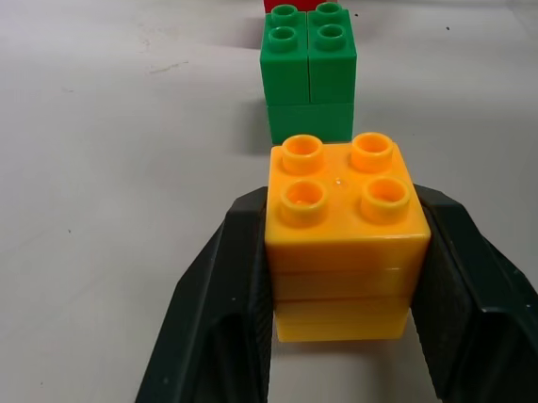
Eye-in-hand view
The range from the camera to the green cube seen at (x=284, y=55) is 12 centimeters.
